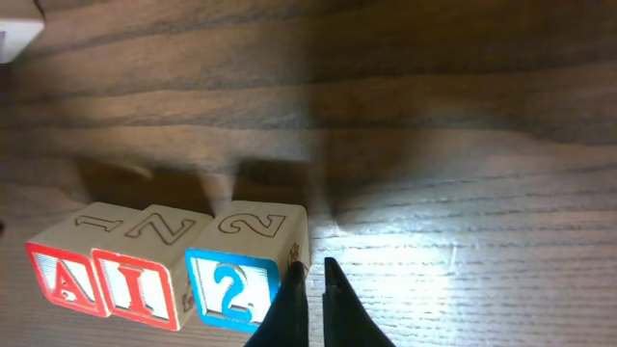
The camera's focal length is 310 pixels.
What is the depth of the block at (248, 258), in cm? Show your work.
True span ≈ 4.6 cm
Edges: (199, 313), (297, 205)
Span in the image = √((297 − 199)² + (313 − 205)²) = 146 px
Distance from the camera = focal length × true span ÷ span in the image = 310 × 4.6 ÷ 146 = 9.8 cm
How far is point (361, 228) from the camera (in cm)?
10.7
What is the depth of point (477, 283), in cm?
10.4
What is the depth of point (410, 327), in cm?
11.8
